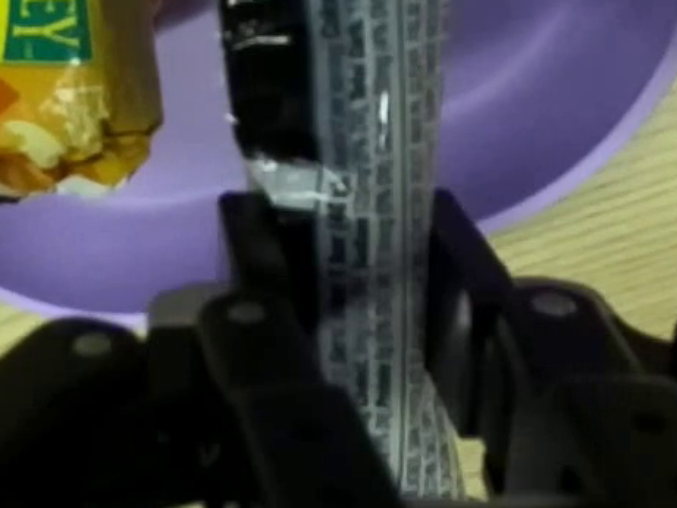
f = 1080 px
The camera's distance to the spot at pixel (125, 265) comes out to 0.255 m.
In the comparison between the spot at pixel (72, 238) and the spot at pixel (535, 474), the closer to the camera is the spot at pixel (535, 474).
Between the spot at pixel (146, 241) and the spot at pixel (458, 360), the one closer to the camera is the spot at pixel (458, 360).
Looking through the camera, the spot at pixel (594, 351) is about 0.127 m away.
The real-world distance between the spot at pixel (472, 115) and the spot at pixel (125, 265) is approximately 0.087 m.
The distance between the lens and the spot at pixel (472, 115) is 0.237 m.
